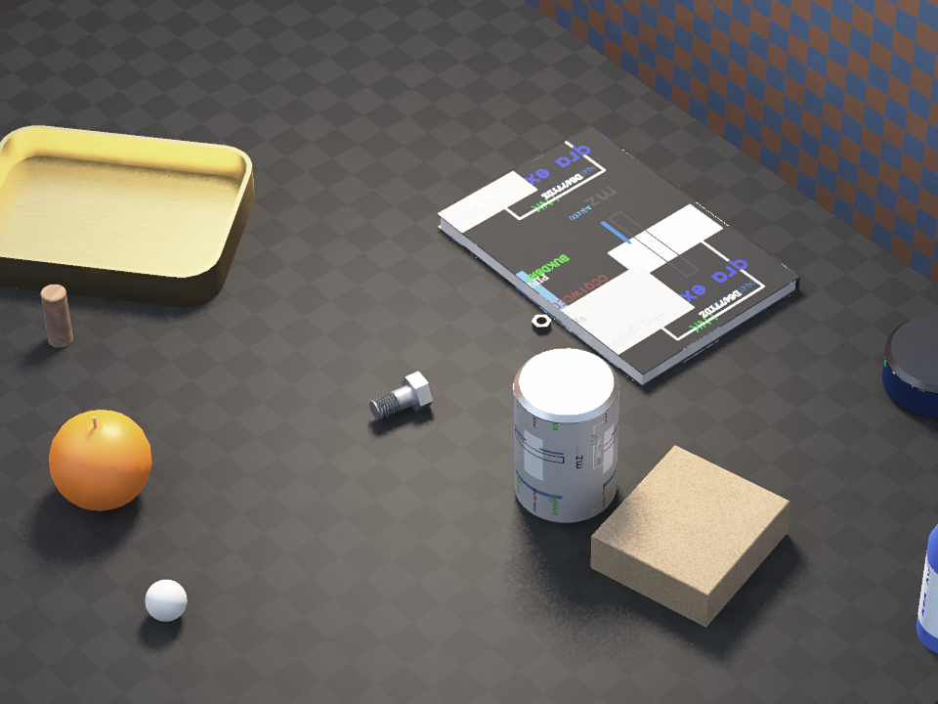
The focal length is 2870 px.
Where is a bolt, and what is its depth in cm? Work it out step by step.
Position in the image: (404, 397)
Edge pixels: (371, 411), (429, 386)
Span in pixels = sqrt((429 - 371)**2 + (411 - 386)**2) = 63 px
Physical span ~ 4.7 cm
Distance = focal length * physical span / span in pixels = 2870 * 4.7 / 63 = 214.1 cm
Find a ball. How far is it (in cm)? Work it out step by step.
Position in the image: (165, 600)
Edge pixels: (166, 580), (166, 621)
Span in pixels = 621 - 580 = 41 px
Physical span ~ 2.8 cm
Distance = focal length * physical span / span in pixels = 2870 * 2.8 / 41 = 196.0 cm
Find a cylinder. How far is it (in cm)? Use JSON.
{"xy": [57, 316], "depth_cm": 217.6}
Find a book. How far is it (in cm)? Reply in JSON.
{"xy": [618, 255], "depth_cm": 224.3}
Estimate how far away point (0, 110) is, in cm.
240.9
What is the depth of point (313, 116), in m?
2.396
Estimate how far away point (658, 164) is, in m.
2.344
